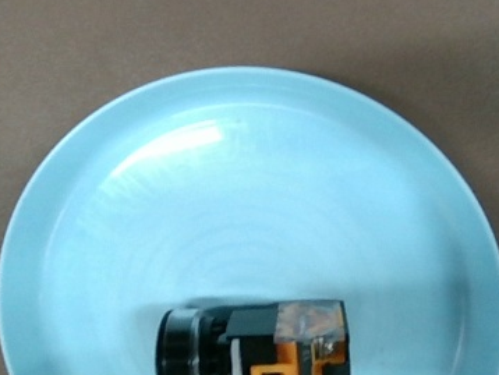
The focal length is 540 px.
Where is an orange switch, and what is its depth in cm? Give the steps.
Position in the image: (257, 356)
Endpoints: (156, 363), (349, 356)
Apparent size = √((349 - 156)² + (363 - 356)²) = 193 px
Real size ≈ 6.5 cm
Depth = focal length · real size / apparent size = 540 · 6.5 / 193 = 18.2 cm
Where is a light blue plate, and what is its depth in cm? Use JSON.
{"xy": [250, 183], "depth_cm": 19.7}
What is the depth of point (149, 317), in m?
0.214
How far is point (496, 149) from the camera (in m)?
0.191
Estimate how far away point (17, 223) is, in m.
0.194
